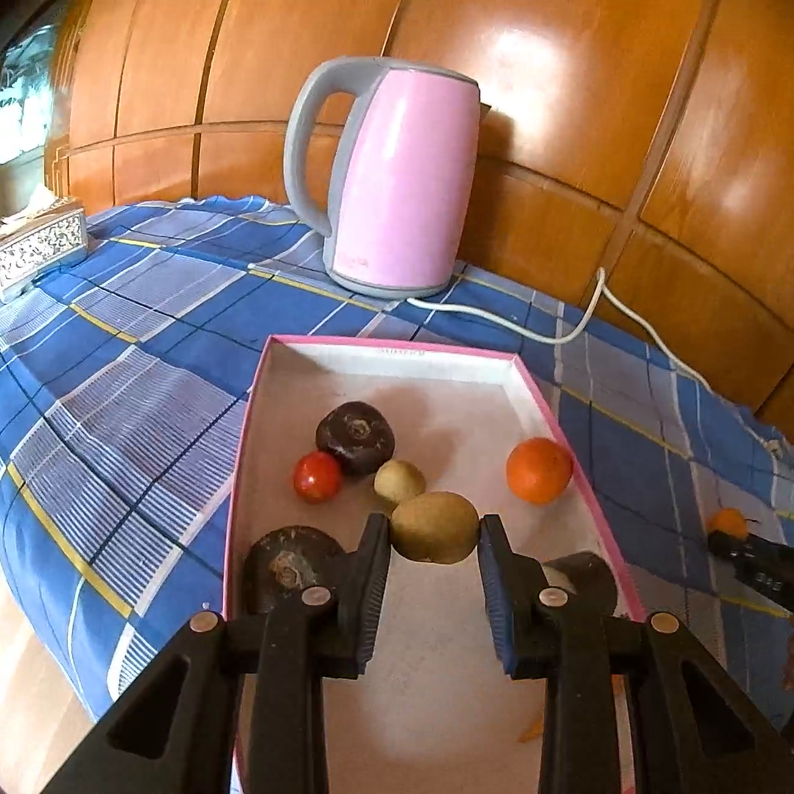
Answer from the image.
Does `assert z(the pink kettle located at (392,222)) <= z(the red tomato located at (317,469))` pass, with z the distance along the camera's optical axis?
No.

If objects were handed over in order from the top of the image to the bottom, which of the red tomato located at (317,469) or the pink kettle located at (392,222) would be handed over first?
The pink kettle.

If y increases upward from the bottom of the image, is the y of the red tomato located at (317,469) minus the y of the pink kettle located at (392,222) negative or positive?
Negative.

